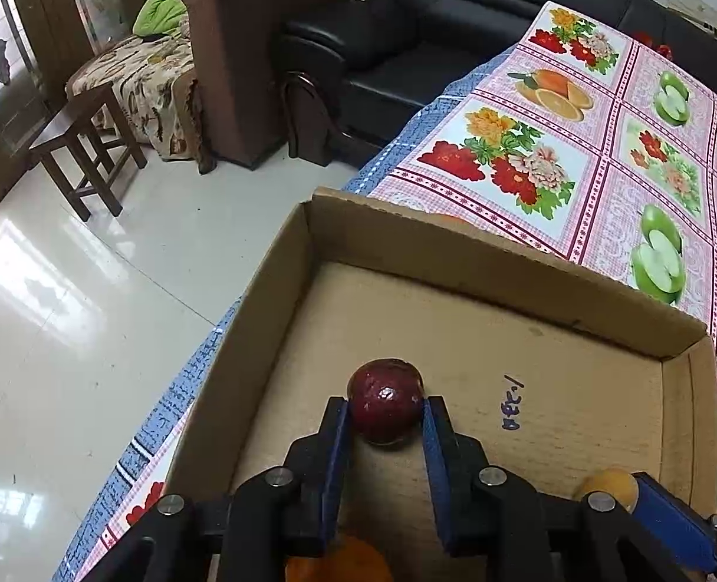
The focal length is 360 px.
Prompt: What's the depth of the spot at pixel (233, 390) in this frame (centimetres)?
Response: 11.6 centimeters.

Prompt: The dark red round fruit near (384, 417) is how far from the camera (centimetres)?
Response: 10.9 centimeters.

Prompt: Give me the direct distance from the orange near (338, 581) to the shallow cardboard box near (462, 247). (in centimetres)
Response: 12.3 centimeters.

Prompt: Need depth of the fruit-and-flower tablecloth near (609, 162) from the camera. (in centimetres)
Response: 21.4 centimeters.

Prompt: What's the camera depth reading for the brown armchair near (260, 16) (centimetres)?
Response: 85.1 centimeters.

